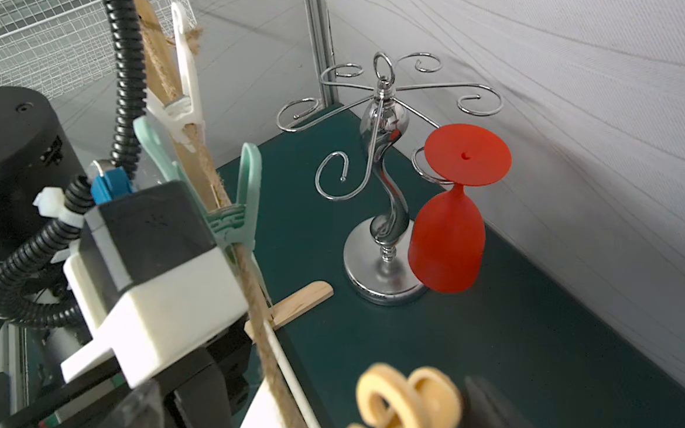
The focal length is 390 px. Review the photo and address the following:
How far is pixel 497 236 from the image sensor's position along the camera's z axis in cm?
68.8

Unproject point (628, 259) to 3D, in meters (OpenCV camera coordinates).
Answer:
(0.337, 0.047, 0.509)

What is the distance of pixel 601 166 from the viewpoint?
0.468m

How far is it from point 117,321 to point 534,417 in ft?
1.788

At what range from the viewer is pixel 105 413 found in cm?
14.9

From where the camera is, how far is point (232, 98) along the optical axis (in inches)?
30.54

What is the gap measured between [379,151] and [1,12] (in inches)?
21.50

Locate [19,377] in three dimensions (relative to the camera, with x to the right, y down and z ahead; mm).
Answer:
(-490, 229, 575)

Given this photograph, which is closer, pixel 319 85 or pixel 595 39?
pixel 595 39

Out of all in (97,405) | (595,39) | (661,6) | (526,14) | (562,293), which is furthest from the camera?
(562,293)

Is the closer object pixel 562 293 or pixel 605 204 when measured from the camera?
pixel 605 204

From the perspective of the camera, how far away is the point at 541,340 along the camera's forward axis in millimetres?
580

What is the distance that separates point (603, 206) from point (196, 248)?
1.706 ft

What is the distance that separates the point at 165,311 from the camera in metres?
0.109

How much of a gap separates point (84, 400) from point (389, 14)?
62.2 centimetres

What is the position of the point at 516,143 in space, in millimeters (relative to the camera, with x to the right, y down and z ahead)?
(230, -91, 548)

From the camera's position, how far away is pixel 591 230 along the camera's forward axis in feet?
1.739

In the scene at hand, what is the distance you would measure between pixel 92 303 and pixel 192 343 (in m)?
0.043

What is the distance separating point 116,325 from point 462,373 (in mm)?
527

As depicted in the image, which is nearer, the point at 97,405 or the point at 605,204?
the point at 97,405

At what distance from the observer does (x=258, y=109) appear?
2.708 feet

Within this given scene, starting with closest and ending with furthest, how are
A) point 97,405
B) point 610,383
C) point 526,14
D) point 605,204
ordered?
point 97,405, point 526,14, point 605,204, point 610,383

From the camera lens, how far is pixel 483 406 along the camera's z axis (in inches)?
3.60
